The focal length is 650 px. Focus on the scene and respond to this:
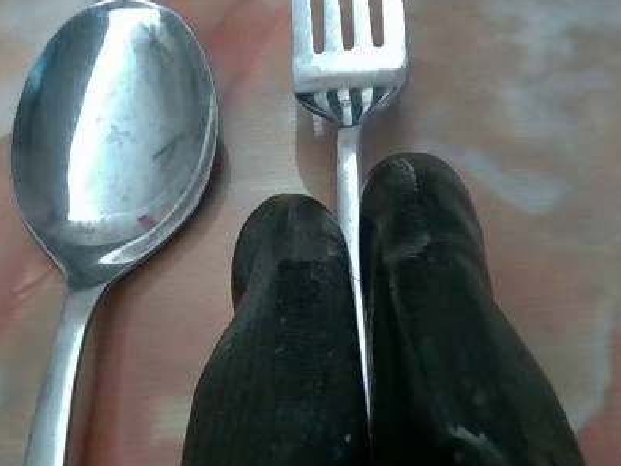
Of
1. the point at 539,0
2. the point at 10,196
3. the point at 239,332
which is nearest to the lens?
the point at 239,332

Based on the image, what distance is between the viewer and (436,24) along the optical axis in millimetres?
150

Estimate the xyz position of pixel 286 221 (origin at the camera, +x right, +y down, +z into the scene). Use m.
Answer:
(-0.004, -0.002, 0.098)

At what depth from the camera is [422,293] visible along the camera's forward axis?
0.069 m

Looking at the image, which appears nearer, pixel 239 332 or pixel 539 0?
pixel 239 332

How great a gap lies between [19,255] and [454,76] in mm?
97

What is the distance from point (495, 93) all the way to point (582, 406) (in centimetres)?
6.8

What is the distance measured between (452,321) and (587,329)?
55mm

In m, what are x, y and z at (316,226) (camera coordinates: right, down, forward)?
(0.001, -0.001, 0.095)

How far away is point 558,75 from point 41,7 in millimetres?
126

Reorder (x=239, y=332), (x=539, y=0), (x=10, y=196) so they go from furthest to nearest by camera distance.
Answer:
1. (x=539, y=0)
2. (x=10, y=196)
3. (x=239, y=332)

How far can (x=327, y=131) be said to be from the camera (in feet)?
0.429

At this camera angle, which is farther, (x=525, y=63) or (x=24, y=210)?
(x=525, y=63)

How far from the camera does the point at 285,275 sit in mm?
80

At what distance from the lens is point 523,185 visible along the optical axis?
125 millimetres

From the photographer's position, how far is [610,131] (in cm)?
13.2

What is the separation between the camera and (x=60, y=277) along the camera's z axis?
11.6 cm

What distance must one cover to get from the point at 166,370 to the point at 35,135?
0.164 feet

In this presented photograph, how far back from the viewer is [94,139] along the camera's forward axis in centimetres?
11.2

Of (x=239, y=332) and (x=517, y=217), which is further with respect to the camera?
(x=517, y=217)

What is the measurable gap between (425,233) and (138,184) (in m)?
0.053

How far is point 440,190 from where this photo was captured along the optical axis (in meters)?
0.096

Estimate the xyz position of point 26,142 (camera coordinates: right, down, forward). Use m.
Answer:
(-0.053, -0.017, 0.117)
